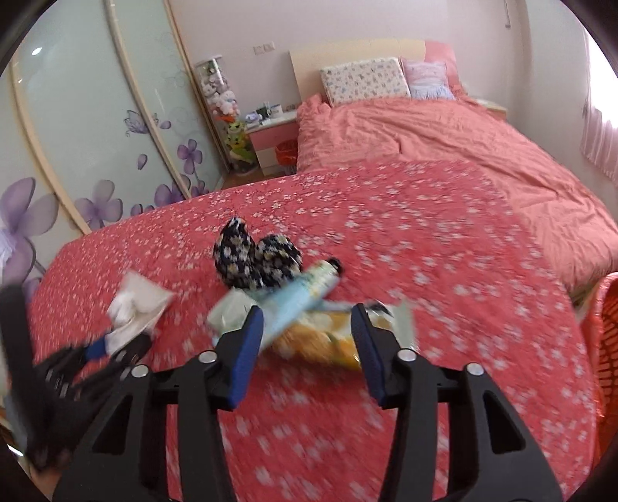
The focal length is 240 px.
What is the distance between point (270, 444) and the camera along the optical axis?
4.65 inches

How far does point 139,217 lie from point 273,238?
38.8 centimetres

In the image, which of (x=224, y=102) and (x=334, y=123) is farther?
(x=224, y=102)

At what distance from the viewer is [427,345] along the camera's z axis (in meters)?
0.144

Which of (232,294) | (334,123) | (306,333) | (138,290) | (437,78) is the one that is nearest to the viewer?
(306,333)

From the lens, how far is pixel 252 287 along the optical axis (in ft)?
0.596

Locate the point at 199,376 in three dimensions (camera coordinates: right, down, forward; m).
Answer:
(-0.036, 0.041, 0.065)

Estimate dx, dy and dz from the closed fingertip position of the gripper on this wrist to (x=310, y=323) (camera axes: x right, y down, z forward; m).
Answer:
(0.000, 0.010, 0.023)

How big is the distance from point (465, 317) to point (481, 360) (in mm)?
37

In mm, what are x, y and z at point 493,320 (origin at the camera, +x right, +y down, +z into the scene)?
(144, 53, 139)

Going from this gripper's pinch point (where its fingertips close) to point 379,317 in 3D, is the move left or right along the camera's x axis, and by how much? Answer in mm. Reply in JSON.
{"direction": "right", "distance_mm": 46}

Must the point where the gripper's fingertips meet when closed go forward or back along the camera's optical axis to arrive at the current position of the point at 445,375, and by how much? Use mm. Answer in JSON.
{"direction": "back", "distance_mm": 61}

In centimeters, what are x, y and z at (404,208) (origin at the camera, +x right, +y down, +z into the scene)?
(10.6, -4.9, 24.6)

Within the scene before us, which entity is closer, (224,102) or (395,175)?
(395,175)

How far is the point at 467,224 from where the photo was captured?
209 mm

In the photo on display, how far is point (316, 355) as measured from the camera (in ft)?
0.457

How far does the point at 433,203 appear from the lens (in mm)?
242

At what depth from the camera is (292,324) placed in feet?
0.499

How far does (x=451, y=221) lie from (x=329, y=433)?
224mm

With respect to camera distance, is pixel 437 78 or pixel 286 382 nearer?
pixel 286 382

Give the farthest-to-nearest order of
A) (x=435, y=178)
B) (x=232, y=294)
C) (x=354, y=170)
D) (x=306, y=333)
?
(x=354, y=170)
(x=435, y=178)
(x=232, y=294)
(x=306, y=333)

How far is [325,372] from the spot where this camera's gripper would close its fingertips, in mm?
51

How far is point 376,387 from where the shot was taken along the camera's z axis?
6.9 cm

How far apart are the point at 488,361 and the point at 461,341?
0.028 m

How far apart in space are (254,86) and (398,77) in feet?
3.857

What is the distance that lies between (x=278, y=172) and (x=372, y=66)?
3.850ft

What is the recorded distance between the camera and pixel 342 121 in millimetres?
1229
